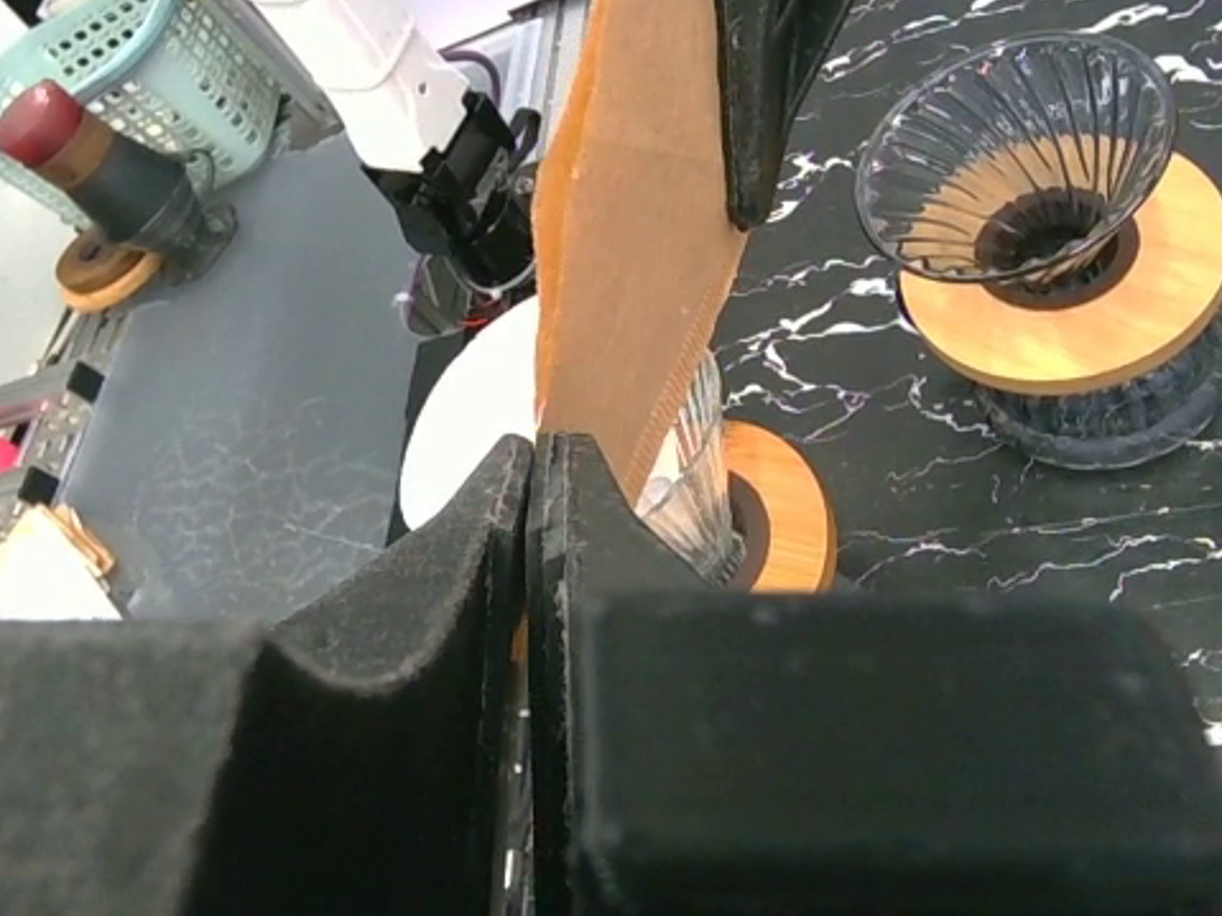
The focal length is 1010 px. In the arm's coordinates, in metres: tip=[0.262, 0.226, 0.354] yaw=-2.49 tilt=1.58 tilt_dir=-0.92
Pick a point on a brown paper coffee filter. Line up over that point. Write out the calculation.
Brown paper coffee filter: at (636, 236)
Going straight down, the gripper lands at: (960, 881)
Offset right in the image ≈ 0.019 m, after correcting for the viewing angle (in raw pixels, the point is left of the landing spot)
Offset up in the image ≈ 0.036 m
Image right, in the arm's axes = (cos(yaw), sin(yaw)) = (cos(-2.49), sin(-2.49)) = (-0.795, -0.606)
Image up, in the arm's axes = (-sin(yaw), cos(yaw)) = (0.606, -0.795)
Move = offset right · image right + offset up · image up = 0.019 · (-0.795, -0.606) + 0.036 · (0.606, -0.795) = (0.007, -0.040) m
New position = tip + move = (0.262, 0.226) + (0.007, -0.040) = (0.269, 0.186) m
Distance to move = √(0.007² + (-0.040)²) = 0.041 m
Lined up already (within 0.02 m)? 0.041 ≥ 0.02, so no
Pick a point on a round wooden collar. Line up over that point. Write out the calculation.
Round wooden collar: at (1118, 335)
Going straight down, the gripper lands at: (960, 881)
Offset right in the image ≈ 0.114 m
Offset up in the image ≈ 0.144 m
Image right, in the arm's axes = (cos(yaw), sin(yaw)) = (cos(-2.49), sin(-2.49)) = (-0.795, -0.606)
Image up, in the arm's axes = (-sin(yaw), cos(yaw)) = (0.606, -0.795)
Move = offset right · image right + offset up · image up = 0.114 · (-0.795, -0.606) + 0.144 · (0.606, -0.795) = (-0.003, -0.184) m
New position = tip + move = (0.262, 0.226) + (-0.003, -0.184) = (0.259, 0.042) m
Distance to move = √((-0.003)² + (-0.184)²) = 0.184 m
Lined up already (within 0.02 m)? 0.184 ≥ 0.02, so no
